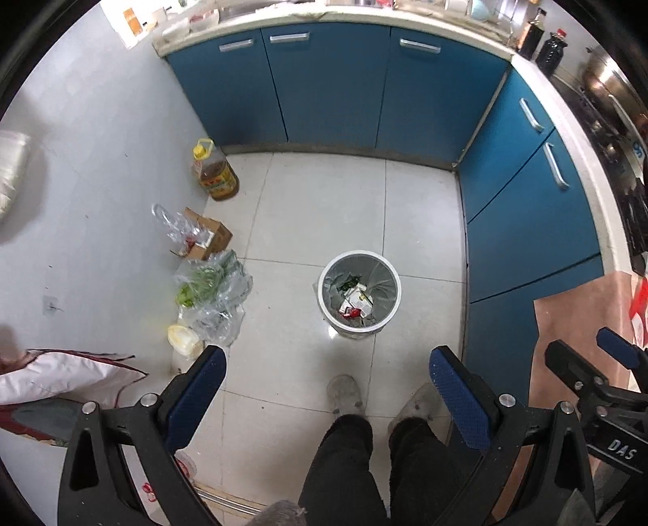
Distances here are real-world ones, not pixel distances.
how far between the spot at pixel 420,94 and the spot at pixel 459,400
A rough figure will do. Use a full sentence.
In the real scene, the spot at pixel 420,94 and the spot at pixel 459,400 are separated by 96 centimeters, point to point.
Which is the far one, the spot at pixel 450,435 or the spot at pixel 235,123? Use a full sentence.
Checking the spot at pixel 450,435 against the spot at pixel 235,123, the farther from the camera turns out to be the spot at pixel 235,123.
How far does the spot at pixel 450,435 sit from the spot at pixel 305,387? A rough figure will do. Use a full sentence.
Between the spot at pixel 305,387 and the spot at pixel 450,435, the distance is 63 centimeters.
